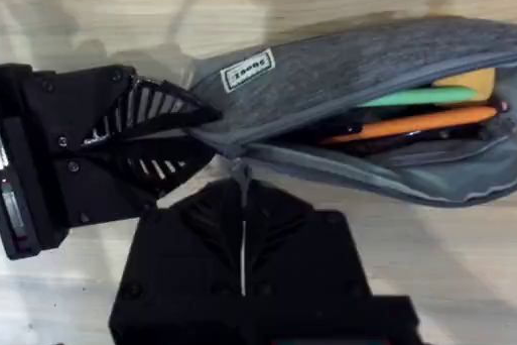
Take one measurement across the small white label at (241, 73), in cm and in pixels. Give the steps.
Real size ≈ 3.6 cm
Edge pixels: (223, 82), (274, 59)
Apparent size = sqrt((274 - 223)^2 + (82 - 59)^2) = 56 px
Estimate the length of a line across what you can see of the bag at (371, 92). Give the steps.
Real size ≈ 10.2 cm
Edge pixels: (359, 188), (380, 25)
Apparent size = sqrt((380 - 359)^2 + (188 - 25)^2) = 164 px
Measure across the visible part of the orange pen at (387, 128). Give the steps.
Real size ≈ 11.0 cm
Edge pixels: (328, 138), (497, 110)
Apparent size = sqrt((497 - 328)^2 + (138 - 110)^2) = 171 px
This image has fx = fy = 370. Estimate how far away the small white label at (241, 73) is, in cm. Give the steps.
Depth = focal length * real size / apparent size = 370 * 3.6 / 56 = 23.8 cm
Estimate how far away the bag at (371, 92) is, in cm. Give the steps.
Depth = focal length * real size / apparent size = 370 * 10.2 / 164 = 23.0 cm
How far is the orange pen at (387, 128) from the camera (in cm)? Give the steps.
Depth = focal length * real size / apparent size = 370 * 11.0 / 171 = 23.8 cm
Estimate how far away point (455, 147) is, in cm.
25.1
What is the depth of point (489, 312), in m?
0.34
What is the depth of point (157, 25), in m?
0.28
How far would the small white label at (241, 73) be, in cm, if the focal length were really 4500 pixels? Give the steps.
Depth = focal length * real size / apparent size = 4500 * 3.6 / 56 = 289.3 cm
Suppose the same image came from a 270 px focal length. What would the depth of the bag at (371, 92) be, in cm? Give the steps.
Depth = focal length * real size / apparent size = 270 * 10.2 / 164 = 16.8 cm
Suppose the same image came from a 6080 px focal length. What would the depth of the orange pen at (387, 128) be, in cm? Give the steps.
Depth = focal length * real size / apparent size = 6080 * 11.0 / 171 = 391.1 cm
